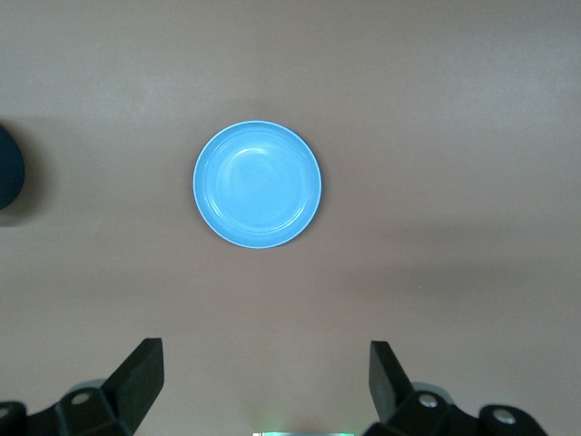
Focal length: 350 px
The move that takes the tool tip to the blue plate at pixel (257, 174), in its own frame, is four centimetres left, eight centimetres up and forty-one centimetres forward.
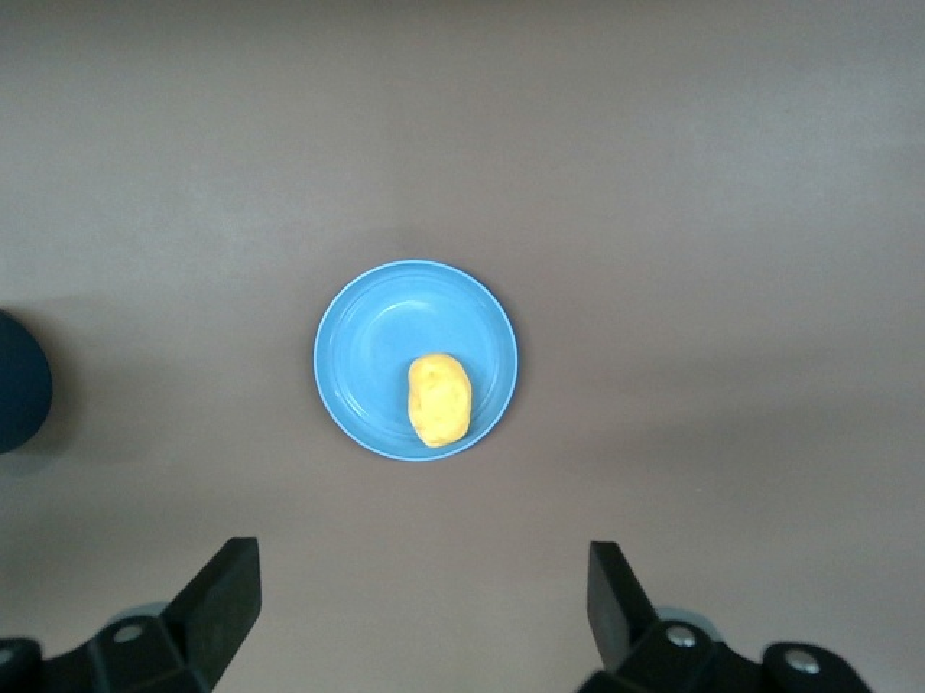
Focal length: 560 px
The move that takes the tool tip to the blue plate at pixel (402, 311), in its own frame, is five centimetres left, five centimetres up and forty centimetres forward.
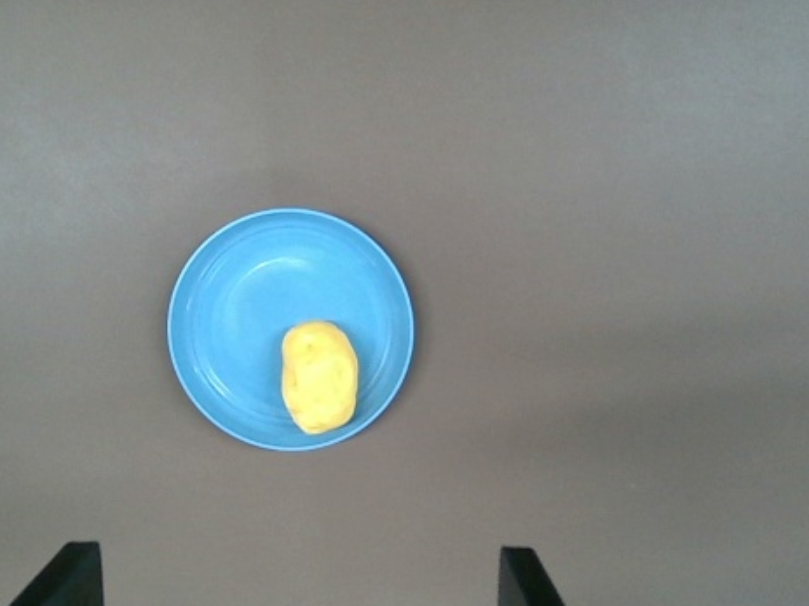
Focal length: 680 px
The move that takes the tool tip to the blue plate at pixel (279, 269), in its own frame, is four centimetres left, five centimetres up and forty centimetres forward.
